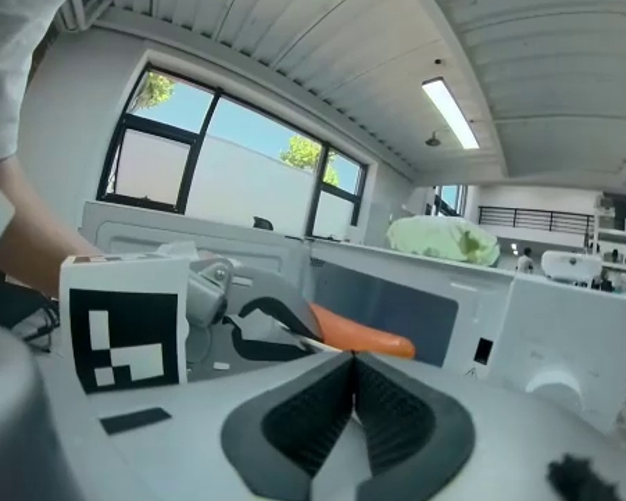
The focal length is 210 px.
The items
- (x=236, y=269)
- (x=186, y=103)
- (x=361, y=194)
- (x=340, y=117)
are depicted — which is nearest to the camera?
(x=236, y=269)

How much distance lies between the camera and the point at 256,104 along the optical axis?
7.206 ft

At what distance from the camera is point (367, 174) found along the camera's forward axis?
10.307 ft

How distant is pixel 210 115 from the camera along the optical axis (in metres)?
2.053

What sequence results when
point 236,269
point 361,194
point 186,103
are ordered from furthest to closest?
point 361,194, point 186,103, point 236,269

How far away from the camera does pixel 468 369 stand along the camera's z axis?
13.6 cm

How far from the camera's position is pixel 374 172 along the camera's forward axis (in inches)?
119.38

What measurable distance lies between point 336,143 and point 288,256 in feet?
9.215

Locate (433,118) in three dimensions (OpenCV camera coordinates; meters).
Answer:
(1.370, -1.592, 1.969)

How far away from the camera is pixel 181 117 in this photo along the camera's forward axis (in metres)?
1.947

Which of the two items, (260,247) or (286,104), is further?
(286,104)

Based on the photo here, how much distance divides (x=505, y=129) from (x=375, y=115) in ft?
5.271

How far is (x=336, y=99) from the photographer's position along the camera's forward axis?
7.208 ft

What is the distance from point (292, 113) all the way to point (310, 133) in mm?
436

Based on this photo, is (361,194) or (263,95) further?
(361,194)

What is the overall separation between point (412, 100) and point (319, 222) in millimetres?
1957

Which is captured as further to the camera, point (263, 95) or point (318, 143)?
point (318, 143)

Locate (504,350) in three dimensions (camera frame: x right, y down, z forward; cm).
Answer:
(12.2, 6.8, 9.4)

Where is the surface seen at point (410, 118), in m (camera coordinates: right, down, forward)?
(1.131, -1.639, 2.128)

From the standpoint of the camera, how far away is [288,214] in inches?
108.34

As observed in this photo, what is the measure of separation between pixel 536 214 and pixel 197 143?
5.538 m

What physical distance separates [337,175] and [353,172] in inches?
11.85

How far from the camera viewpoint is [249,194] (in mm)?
2466
